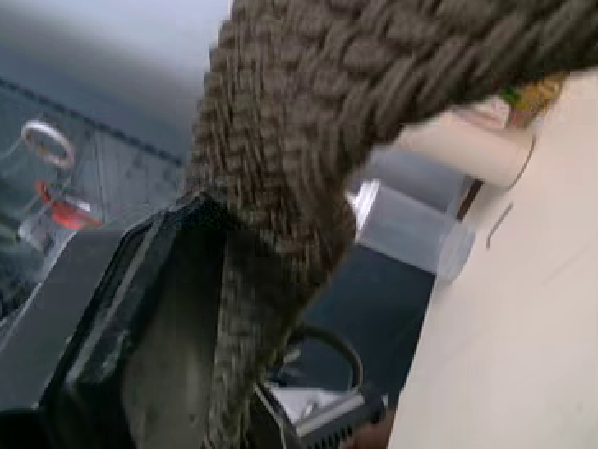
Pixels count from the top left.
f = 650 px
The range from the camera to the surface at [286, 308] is 0.098 m.
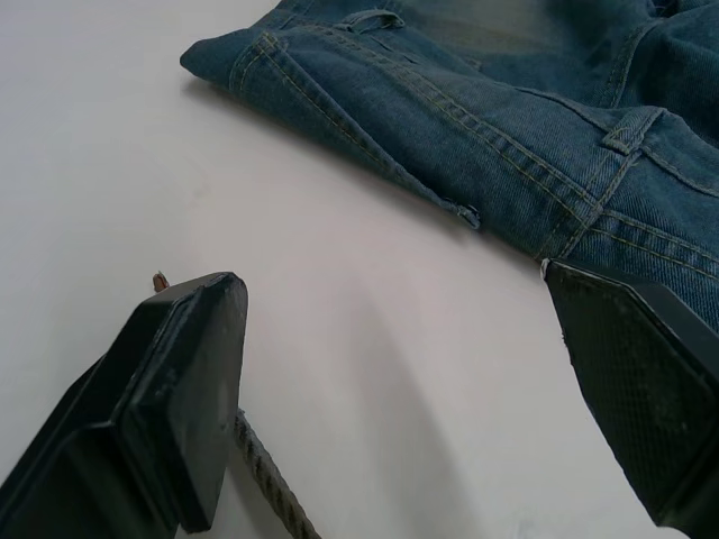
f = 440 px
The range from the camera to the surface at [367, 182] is 0.228 m.
